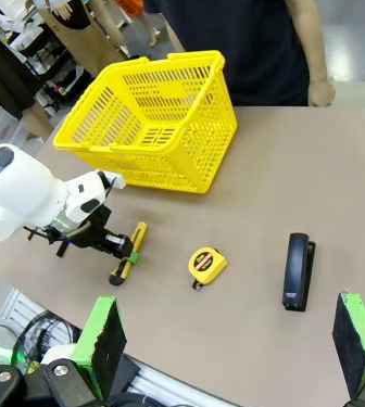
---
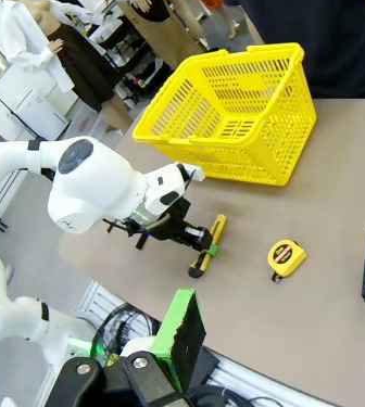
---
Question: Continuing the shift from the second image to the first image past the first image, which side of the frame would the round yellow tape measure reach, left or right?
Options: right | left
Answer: left

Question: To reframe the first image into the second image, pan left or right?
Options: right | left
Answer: left

